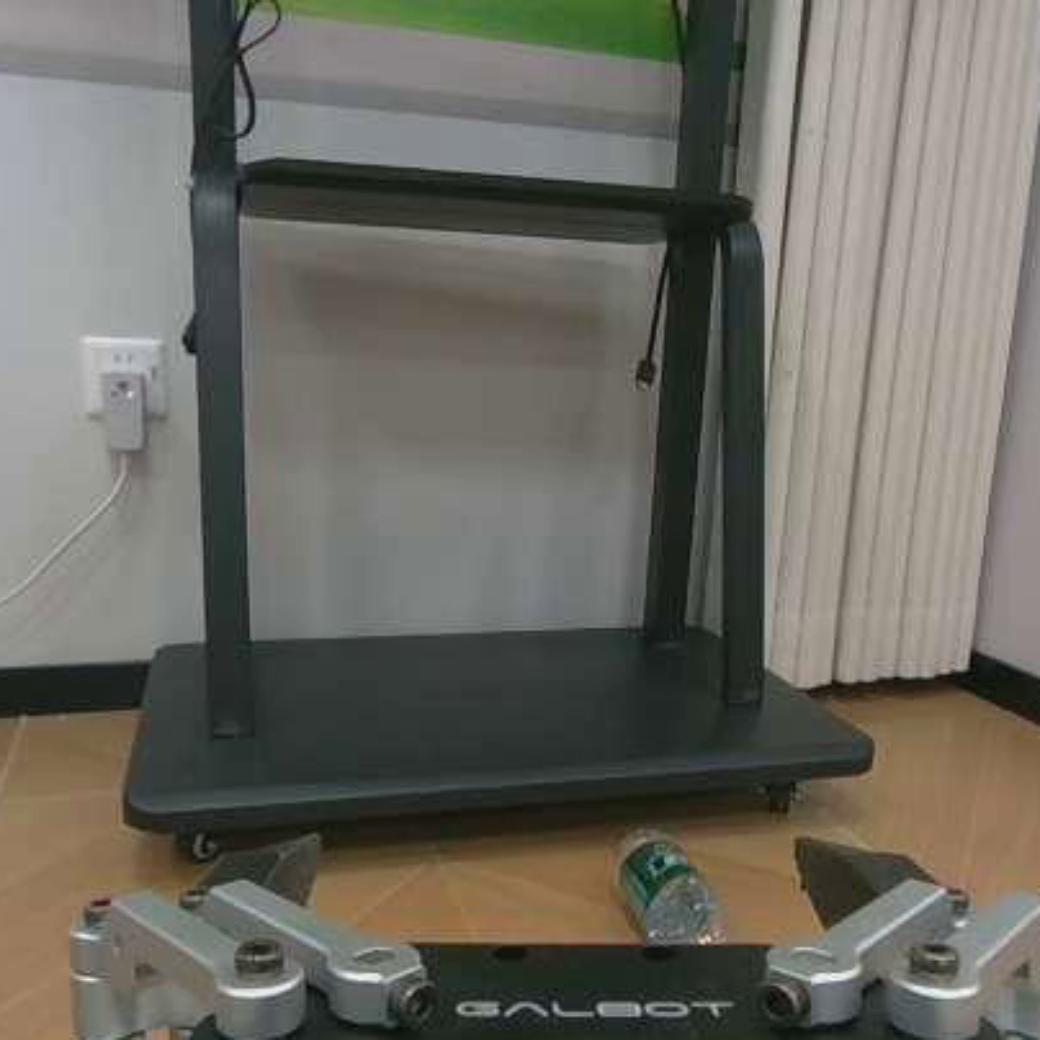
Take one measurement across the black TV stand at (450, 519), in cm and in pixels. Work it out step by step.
Actual size ≈ 55.2 cm
Edges: (386, 167), (502, 803)
Apparent size = √((502 - 386)² + (803 - 167)²) = 646 px
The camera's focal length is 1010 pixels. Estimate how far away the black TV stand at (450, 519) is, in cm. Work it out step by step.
Distance = focal length · actual size / apparent size = 1010 · 55.2 / 646 = 86.3 cm
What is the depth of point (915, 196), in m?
1.173
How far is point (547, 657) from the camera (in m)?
1.195
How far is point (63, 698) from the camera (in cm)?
117.9
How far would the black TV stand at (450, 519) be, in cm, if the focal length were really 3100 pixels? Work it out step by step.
Distance = focal length · actual size / apparent size = 3100 · 55.2 / 646 = 264.9 cm
